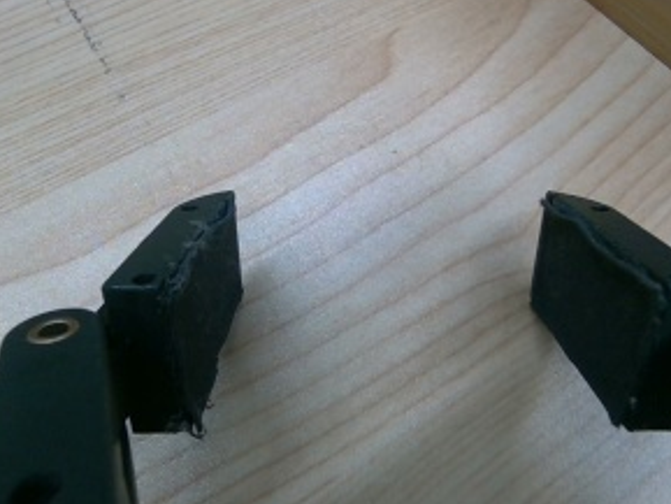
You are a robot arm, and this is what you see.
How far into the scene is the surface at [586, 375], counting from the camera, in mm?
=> 78 millimetres
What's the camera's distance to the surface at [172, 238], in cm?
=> 7.9 centimetres
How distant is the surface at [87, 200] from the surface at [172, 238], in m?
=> 0.050 metres
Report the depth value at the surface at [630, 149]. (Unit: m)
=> 0.118 metres
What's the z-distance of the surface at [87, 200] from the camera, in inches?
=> 4.6 inches
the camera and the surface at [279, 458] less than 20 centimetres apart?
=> yep
